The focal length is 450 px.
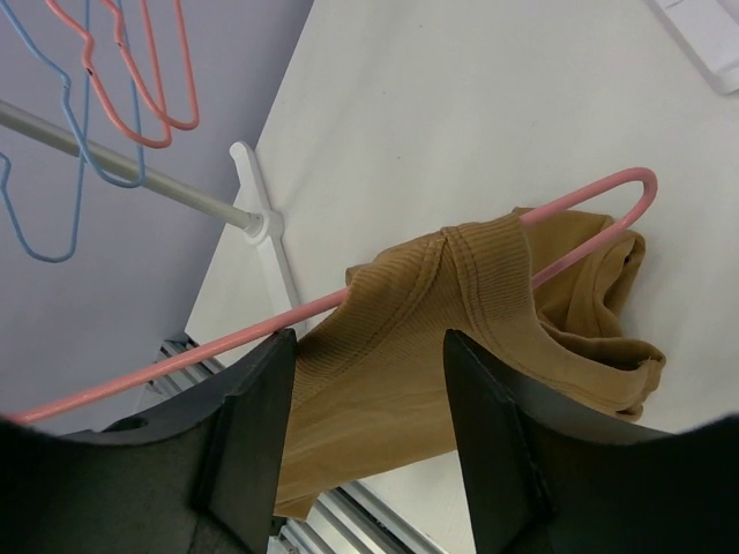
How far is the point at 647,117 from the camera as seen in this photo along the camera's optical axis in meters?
0.368

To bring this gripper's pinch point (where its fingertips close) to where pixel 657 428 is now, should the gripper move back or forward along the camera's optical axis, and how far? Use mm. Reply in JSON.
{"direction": "forward", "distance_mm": 165}

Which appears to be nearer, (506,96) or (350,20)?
(506,96)

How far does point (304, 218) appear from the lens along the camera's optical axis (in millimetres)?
617

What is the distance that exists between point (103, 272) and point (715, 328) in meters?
0.740

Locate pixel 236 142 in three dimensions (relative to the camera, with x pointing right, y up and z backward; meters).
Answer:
(-0.224, 0.226, -0.731)

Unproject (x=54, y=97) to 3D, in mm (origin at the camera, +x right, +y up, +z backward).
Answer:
(-409, 236, -572)

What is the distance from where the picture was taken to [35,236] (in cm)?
60.0

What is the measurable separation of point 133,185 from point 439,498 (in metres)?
0.459

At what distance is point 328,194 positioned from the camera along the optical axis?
0.597m

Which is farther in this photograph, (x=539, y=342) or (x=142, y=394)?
(x=142, y=394)

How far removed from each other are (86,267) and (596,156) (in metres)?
0.674

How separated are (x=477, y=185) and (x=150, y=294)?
559 mm

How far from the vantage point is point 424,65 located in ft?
1.786

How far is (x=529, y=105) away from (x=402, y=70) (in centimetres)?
19.5

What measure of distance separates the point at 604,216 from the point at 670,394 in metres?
0.139

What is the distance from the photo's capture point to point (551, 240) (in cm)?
37.1

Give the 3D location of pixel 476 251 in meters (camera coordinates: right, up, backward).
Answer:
(0.031, 0.009, -0.137)

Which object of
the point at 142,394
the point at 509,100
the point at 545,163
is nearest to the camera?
the point at 545,163

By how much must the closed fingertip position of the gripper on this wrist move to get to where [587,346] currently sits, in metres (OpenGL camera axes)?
(0.154, -0.027, -0.172)

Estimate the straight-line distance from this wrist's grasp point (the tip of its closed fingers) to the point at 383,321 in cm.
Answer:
0.9

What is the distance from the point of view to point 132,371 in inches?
29.59

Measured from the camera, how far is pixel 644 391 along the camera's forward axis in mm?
300

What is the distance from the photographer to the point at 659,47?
37.5 cm

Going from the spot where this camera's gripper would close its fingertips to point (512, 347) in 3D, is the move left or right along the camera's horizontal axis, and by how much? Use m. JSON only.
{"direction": "right", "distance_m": 0.053}

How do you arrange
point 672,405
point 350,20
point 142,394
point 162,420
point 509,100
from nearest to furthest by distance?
point 162,420 < point 672,405 < point 509,100 < point 350,20 < point 142,394

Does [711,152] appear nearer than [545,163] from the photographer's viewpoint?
Yes
